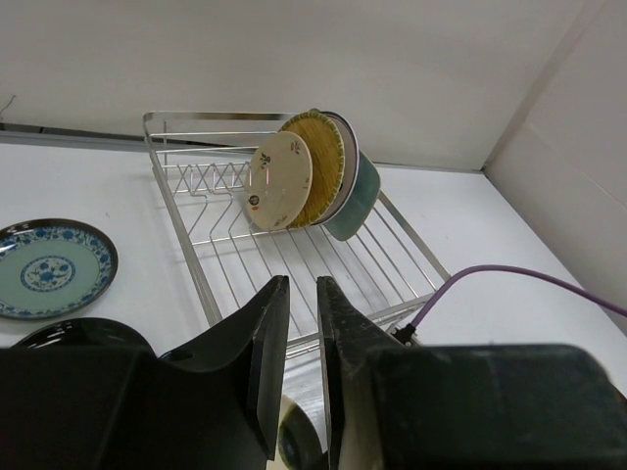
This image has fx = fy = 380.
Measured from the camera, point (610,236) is 773mm away.
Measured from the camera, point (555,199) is 875mm away.
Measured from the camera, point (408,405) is 31mm away.
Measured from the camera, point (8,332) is 394mm away.
